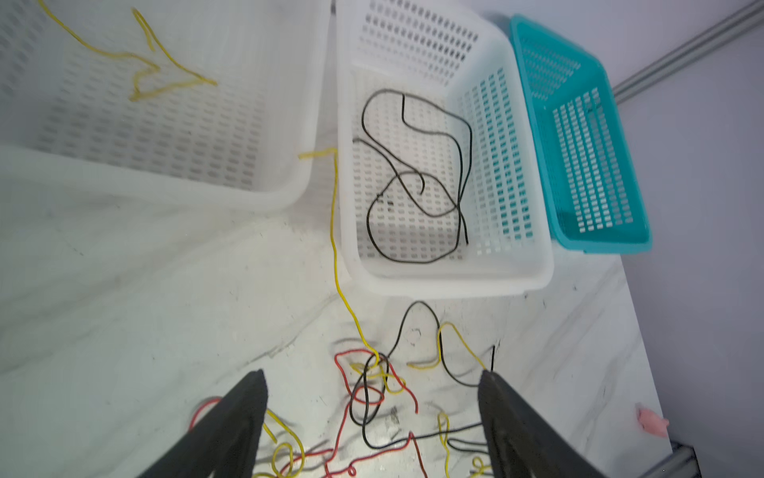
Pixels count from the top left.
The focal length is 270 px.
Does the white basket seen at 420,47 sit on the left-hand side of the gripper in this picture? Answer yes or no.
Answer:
No.
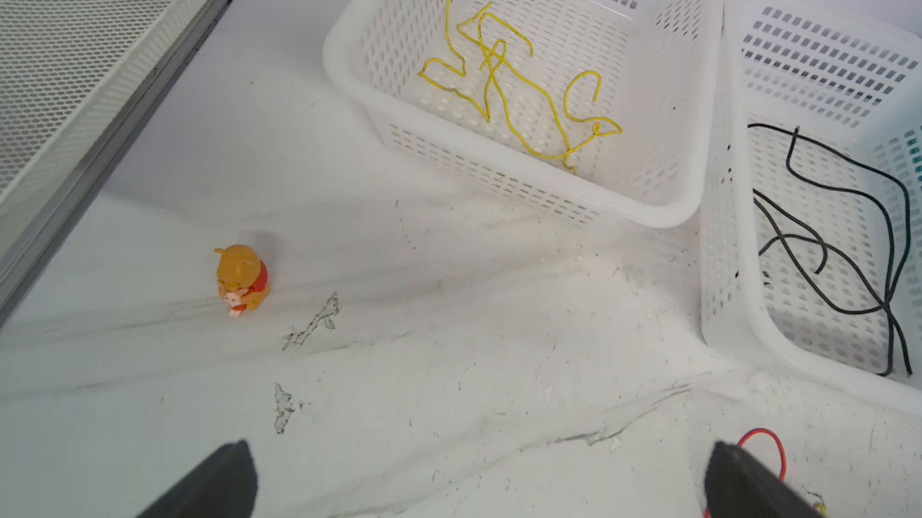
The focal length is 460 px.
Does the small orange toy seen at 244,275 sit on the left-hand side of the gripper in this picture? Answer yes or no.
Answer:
Yes.
